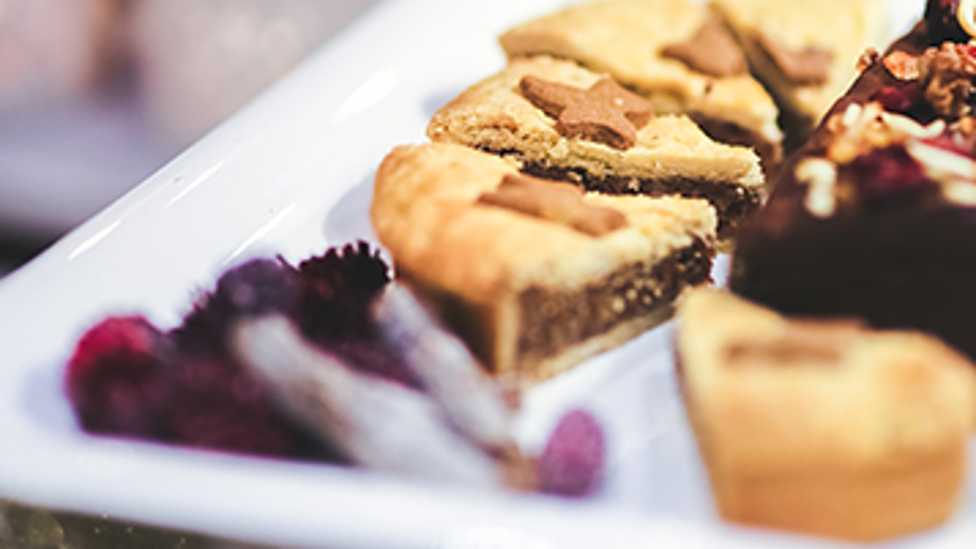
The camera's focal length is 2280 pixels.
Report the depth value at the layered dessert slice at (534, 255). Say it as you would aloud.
forty-five centimetres
